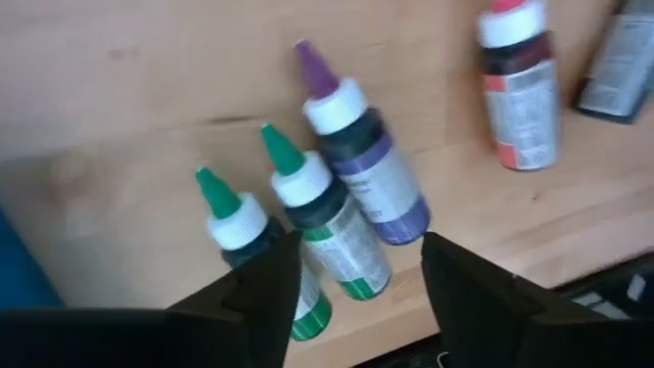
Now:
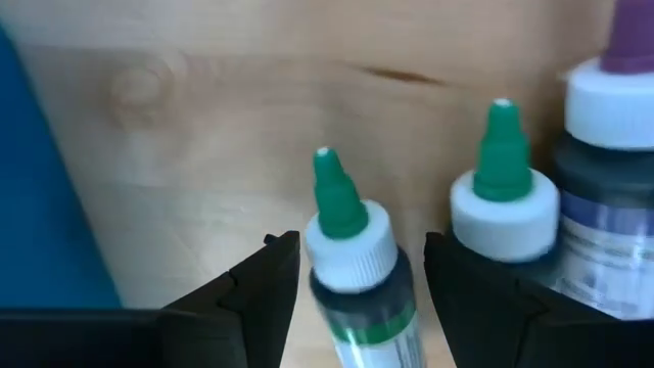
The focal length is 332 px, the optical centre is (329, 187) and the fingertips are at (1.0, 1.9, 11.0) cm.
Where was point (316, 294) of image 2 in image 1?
[222, 258]
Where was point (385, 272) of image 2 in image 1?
[261, 229]
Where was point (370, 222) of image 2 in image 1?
[243, 203]
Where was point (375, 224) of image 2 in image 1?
[247, 204]
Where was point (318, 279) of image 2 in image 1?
[222, 247]
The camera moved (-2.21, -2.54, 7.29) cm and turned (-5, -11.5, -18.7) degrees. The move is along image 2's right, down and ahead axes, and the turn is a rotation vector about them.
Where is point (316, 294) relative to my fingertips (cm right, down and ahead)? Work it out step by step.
Match in image 1: (222, 258)
Lens distortion: small
Without the rotation = (222, 258) rotated by (5, 11.5, 18.7) degrees = (280, 201)
Disparity in y = 201 - 294 = -93 px
Pixels from centre = 201 - 187 = 14 px
Depth = (focal length × move down - pixels from centre × move ahead) / disparity = (332 × (-2.54) - 14 × 7.29) / (-93) = (-843.28 - 102.06) / (-93) = -945.34 / (-93) = 10.2 cm
Right of the camera = (x - centre x) × depth / focal length = (316 - 329) × 10.2 / 332 = -0.4 cm
Down from the camera = (y - centre y) × depth / focal length = (294 - 187) × 10.2 / 332 = 3.3 cm
Offset = (right, down, depth) - fingertips = (-0.4, 3.3, 10.2) - (1.0, 1.9, 11.0) = (-1.4, 1.4, -0.8) cm
Between the fingers? maybe
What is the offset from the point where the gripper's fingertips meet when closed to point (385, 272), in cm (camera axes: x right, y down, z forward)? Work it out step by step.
Match in image 1: (261, 229)
Lens distortion: small
Without the rotation = (261, 229) rotated by (5, 11.5, 18.7) degrees = (323, 187)
Disparity in y = 187 - 272 = -85 px
Pixels from centre = 187 - 187 = 0 px
Depth = (focal length × move down - pixels from centre × move ahead) / disparity = (332 × (-2.54) - 0 × 7.29) / (-85) = (-843.28 - 0) / (-85) = -843.28 / (-85) = 9.9 cm
Right of the camera = (x - centre x) × depth / focal length = (385 - 329) × 9.9 / 332 = 1.7 cm
Down from the camera = (y - centre y) × depth / focal length = (272 - 187) × 9.9 / 332 = 2.5 cm
Offset = (right, down, depth) - fingertips = (1.7, 2.5, 9.9) - (1.0, 1.9, 11.0) = (0.7, 0.6, -1.1) cm
Between the fingers? yes
